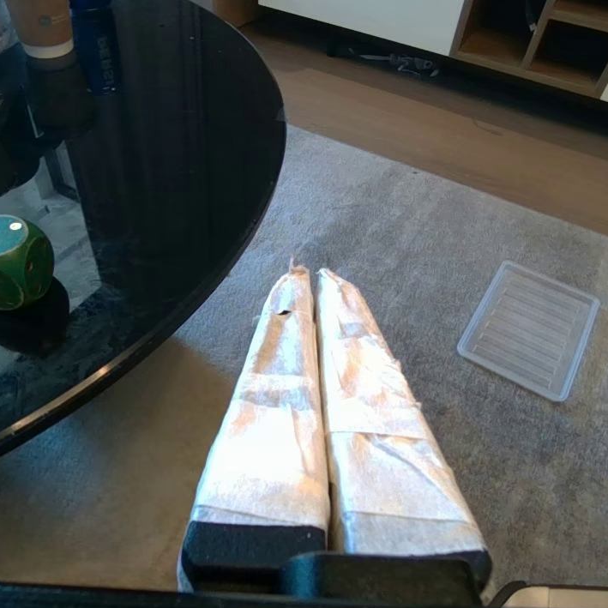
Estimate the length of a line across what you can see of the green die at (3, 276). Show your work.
True size ≈ 6.7 cm
Opposite edges: (3, 214), (3, 310)
Size in pixels = 310 - 214 = 96 px
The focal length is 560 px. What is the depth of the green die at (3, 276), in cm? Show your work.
Distance = focal length * true size / size in pixels = 560 * 6.7 / 96 = 39.1 cm
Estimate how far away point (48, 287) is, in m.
0.412
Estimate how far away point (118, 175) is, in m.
0.525
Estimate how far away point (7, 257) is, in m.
0.370
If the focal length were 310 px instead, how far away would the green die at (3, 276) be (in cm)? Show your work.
Distance = focal length * true size / size in pixels = 310 * 6.7 / 96 = 21.6 cm
